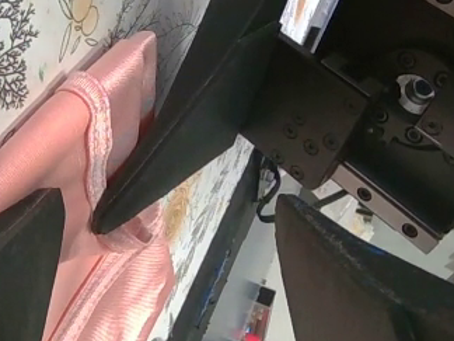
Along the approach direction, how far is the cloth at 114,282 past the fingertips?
0.3 in
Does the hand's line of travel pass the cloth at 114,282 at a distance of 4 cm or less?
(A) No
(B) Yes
(A)
